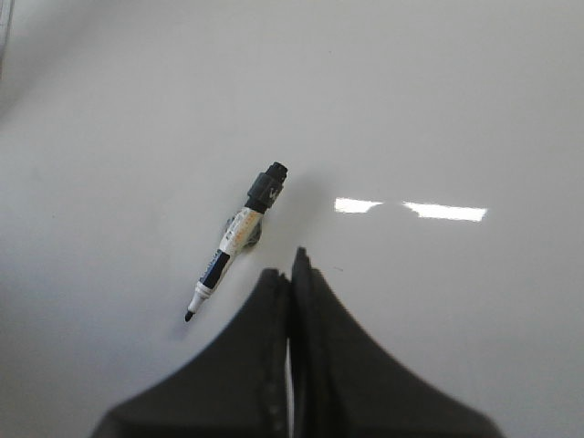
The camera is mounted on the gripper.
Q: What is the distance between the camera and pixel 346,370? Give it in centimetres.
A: Approximately 7.3 centimetres
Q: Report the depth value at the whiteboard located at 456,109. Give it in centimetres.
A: Approximately 37.4 centimetres
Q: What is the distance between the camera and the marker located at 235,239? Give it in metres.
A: Approximately 0.339 metres
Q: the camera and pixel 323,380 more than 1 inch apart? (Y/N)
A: Y
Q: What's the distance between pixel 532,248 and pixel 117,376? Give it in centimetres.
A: Approximately 34.9 centimetres
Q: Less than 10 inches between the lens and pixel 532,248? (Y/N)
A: N
